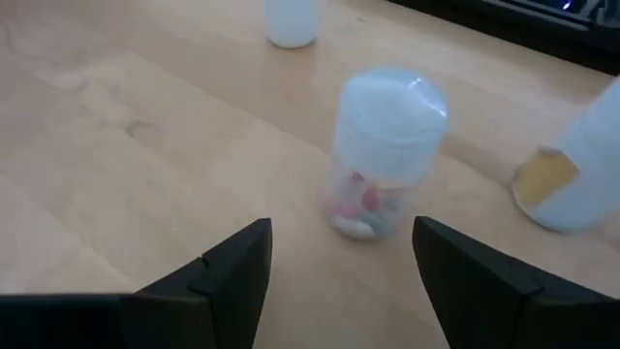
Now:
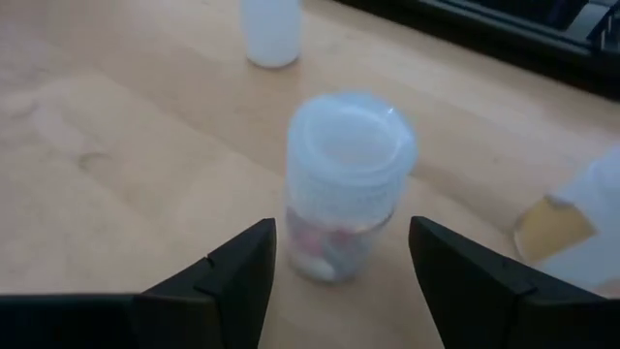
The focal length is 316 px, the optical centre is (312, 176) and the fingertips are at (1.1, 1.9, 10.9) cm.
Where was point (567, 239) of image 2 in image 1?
[556, 183]
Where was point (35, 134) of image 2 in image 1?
[86, 107]
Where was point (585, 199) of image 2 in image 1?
[571, 146]
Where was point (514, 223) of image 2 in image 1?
[511, 177]
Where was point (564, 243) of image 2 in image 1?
[554, 187]
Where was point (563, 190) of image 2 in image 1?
[553, 141]
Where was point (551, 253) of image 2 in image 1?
[544, 198]
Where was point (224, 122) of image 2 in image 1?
[251, 97]
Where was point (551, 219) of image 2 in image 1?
[543, 168]
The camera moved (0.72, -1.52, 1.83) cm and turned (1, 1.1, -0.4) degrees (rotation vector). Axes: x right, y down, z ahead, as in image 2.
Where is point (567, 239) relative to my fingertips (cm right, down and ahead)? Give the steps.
In image 1: (556, 183)
Lens distortion: small
Without the rotation = (556, 183) rotated by (-1, -1.1, 0.4) degrees = (547, 190)
Shift in y = 190 - 239 = -49 px
Pixels from centre = 190 - 176 = 14 px
Depth = (focal length × move down - pixels from centre × move ahead) / shift = (316 × (-1.52) - 14 × 1.83) / (-49) = (-480.32 - 25.62) / (-49) = -505.94 / (-49) = 10.3 cm
Right of the camera = (x - centre x) × depth / focal length = (567 - 312) × 10.3 / 316 = 8.3 cm
Down from the camera = (y - centre y) × depth / focal length = (239 - 176) × 10.3 / 316 = 2.1 cm
Offset = (right, down, depth) - fingertips = (8.3, 2.1, 10.3) - (1.1, 1.9, 10.9) = (7.2, 0.2, -0.6) cm
Would closing now pinch that exact spot? no
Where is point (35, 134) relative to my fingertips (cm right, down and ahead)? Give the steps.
In image 1: (86, 107)
Lens distortion: small
Without the rotation = (86, 107) rotated by (-1, -1.1, 0.4) degrees = (78, 110)
Shift in x = 78 - 35 = 43 px
Pixels from centre = 78 - 312 = -234 px
Depth = (focal length × move right - pixels from centre × move ahead) / shift = (316 × 0.72 - (-234) × 1.83) / 43 = (227.52 - (-428.22)) / 43 = 655.74 / 43 = 15.2 cm
Right of the camera ≈ -13.5 cm
Down from the camera ≈ -2.1 cm
Offset = (right, down, depth) - fingertips = (-13.5, -2.1, 15.2) - (1.1, 1.9, 10.9) = (-14.6, -4.0, 4.3) cm
Would closing now pinch that exact spot? no
